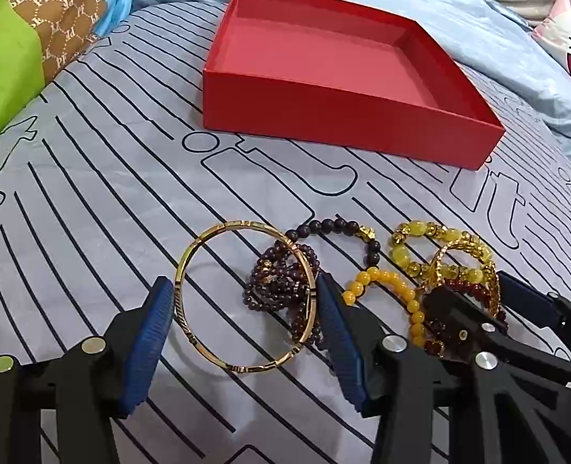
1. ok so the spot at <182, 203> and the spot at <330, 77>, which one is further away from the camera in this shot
The spot at <330, 77>.
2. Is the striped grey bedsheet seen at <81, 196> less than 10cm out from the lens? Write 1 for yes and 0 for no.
0
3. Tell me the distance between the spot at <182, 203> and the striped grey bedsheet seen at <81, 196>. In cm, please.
Around 6.4cm.
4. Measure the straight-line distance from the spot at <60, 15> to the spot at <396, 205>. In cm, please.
Around 34.3cm.
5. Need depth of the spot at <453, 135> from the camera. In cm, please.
Around 22.2cm.
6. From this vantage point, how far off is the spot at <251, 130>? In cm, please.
Around 22.1cm.
